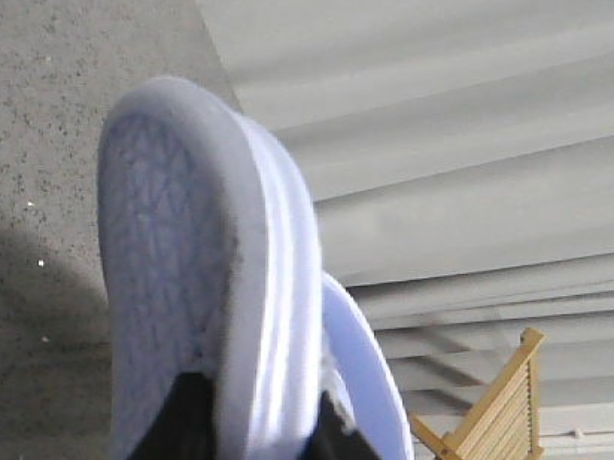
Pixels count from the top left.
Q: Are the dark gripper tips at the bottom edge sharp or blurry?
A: Blurry
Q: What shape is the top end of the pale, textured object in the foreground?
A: Rounded
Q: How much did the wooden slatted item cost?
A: Can't tell from the photo
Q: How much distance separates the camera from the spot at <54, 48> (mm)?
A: about 367 mm
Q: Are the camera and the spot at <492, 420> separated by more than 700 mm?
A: yes
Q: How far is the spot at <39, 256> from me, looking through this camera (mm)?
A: about 332 mm
